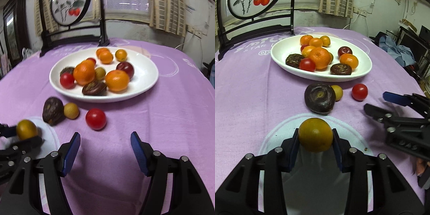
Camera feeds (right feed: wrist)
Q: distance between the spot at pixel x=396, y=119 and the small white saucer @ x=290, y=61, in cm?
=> 19.7 cm
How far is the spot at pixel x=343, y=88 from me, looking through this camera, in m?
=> 0.191 m
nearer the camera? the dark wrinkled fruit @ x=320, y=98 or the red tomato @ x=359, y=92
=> the dark wrinkled fruit
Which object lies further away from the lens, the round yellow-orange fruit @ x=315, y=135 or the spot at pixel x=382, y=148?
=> the spot at pixel x=382, y=148
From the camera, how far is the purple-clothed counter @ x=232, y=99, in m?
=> 0.133 m
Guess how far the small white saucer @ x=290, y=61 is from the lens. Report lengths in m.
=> 0.175 m
